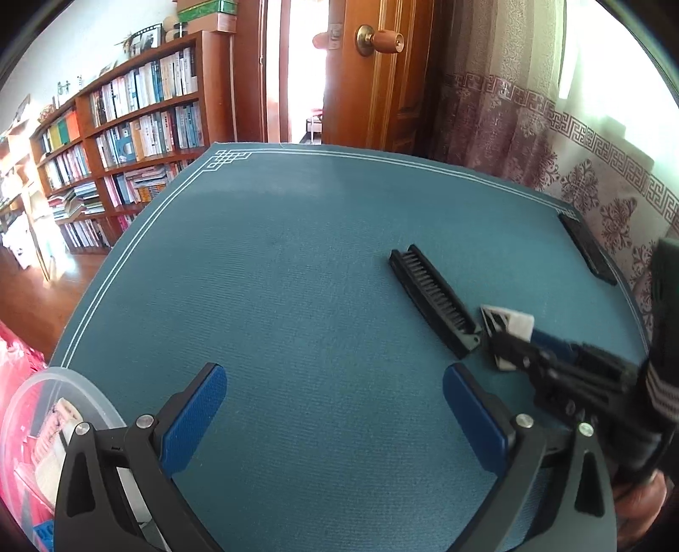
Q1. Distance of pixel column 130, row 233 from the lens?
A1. Around 23.8 cm.

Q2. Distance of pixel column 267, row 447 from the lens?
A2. Around 12.4 cm.

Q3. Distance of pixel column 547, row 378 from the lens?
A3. Around 9.0 cm.

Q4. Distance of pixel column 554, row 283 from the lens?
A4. Around 22.2 cm.

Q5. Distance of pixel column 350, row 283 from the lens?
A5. Around 20.5 cm.

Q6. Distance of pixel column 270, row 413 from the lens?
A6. Around 13.7 cm.

